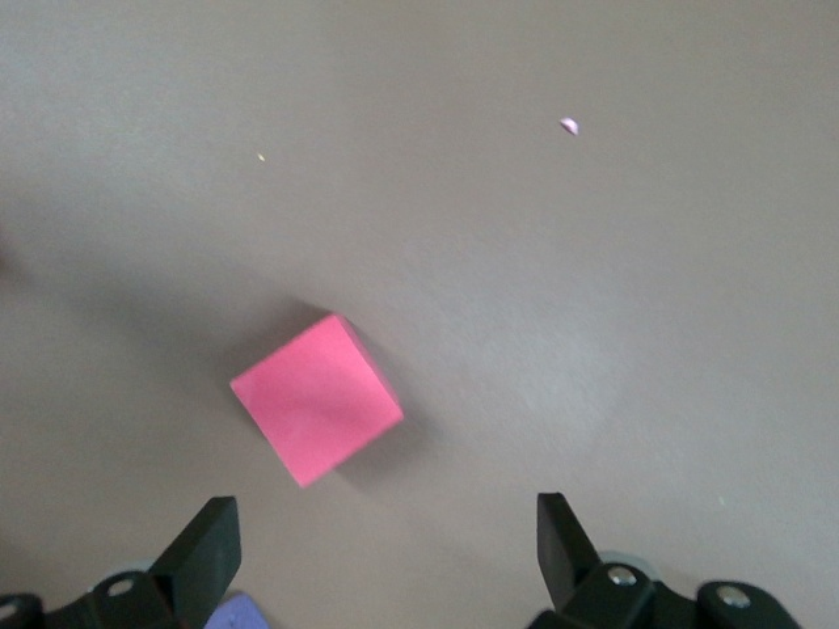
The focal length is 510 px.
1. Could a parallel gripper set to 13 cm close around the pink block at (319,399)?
Yes
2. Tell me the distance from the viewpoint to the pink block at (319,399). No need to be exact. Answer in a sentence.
From where the picture was taken, the pink block at (319,399) is about 24 cm away.
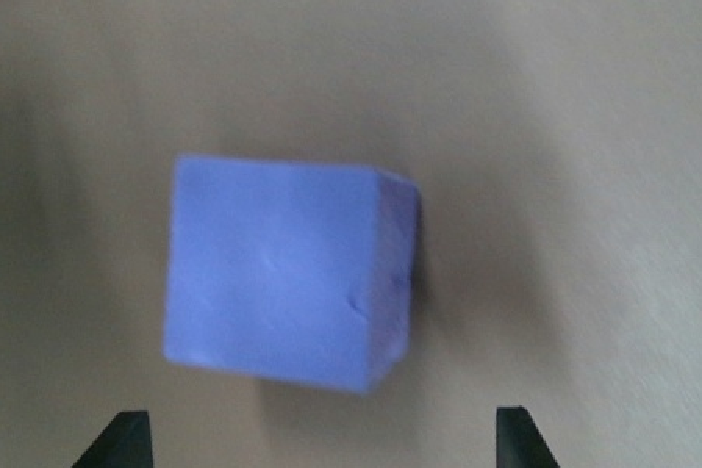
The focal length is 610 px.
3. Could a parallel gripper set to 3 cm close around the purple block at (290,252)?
No
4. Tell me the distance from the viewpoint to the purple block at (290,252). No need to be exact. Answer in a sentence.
From where the picture was taken, the purple block at (290,252) is about 16 cm away.
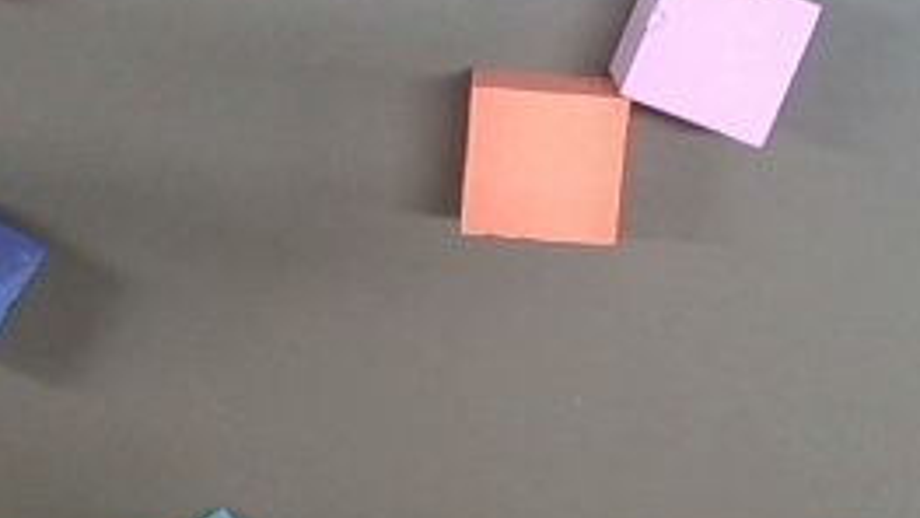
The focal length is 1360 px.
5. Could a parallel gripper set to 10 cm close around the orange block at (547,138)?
Yes
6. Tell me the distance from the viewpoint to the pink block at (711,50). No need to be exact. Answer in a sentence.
From where the picture was taken, the pink block at (711,50) is about 52 cm away.
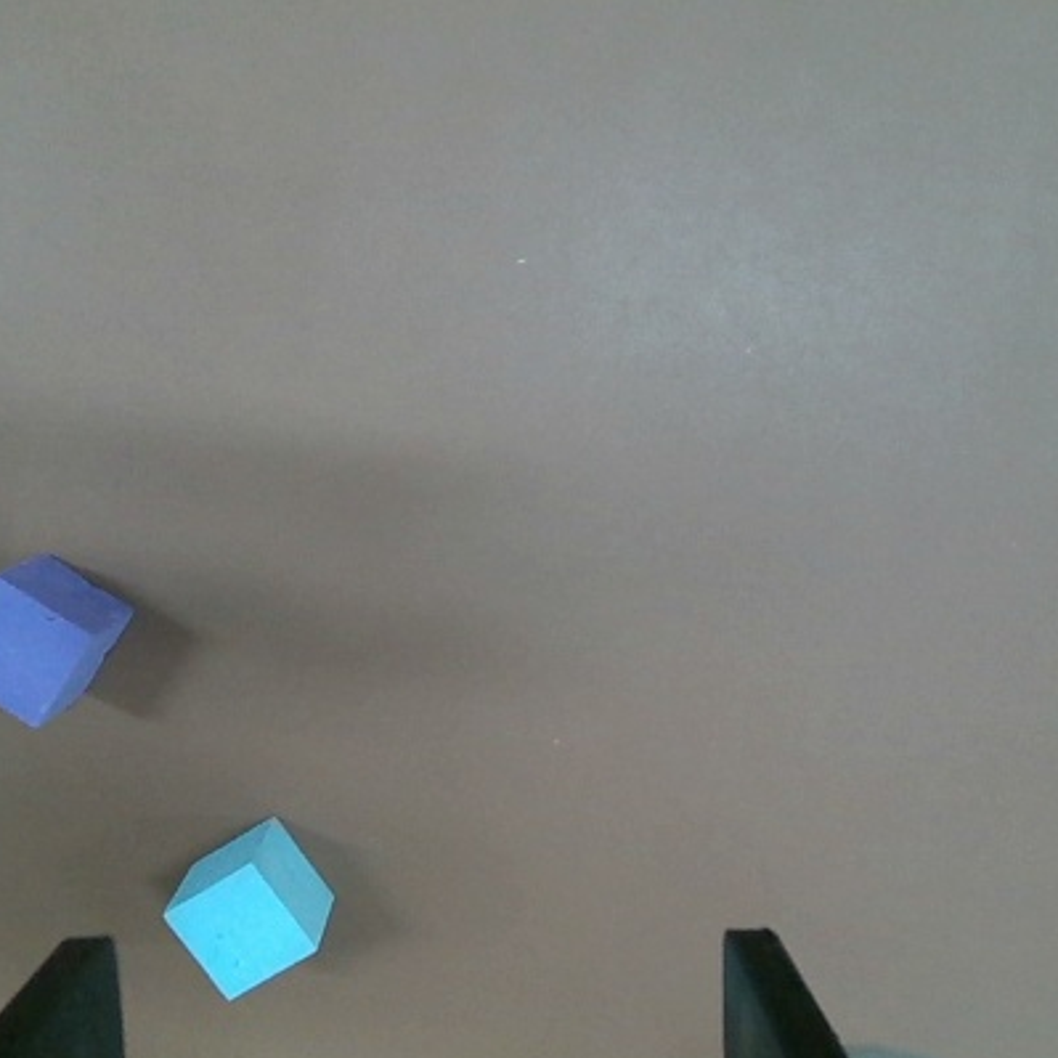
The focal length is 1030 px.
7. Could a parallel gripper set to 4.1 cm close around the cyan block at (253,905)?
No
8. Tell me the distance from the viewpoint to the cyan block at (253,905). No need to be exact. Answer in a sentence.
From where the picture was taken, the cyan block at (253,905) is about 54 cm away.
